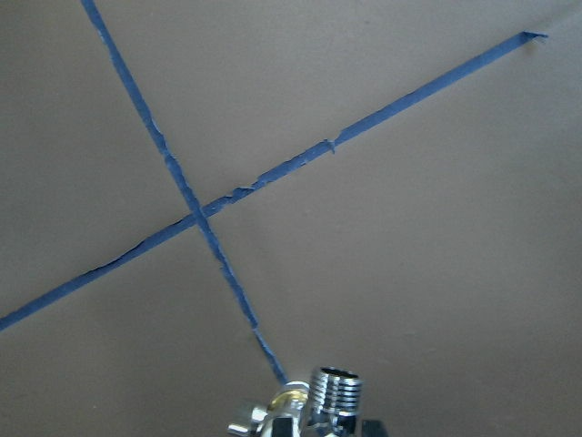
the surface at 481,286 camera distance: 33.3 centimetres
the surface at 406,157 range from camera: 34.4 centimetres
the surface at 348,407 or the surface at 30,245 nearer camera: The surface at 348,407
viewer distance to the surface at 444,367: 33.2 centimetres
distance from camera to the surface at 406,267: 33.9 centimetres
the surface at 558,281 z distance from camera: 32.7 centimetres
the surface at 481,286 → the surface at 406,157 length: 11.8 centimetres
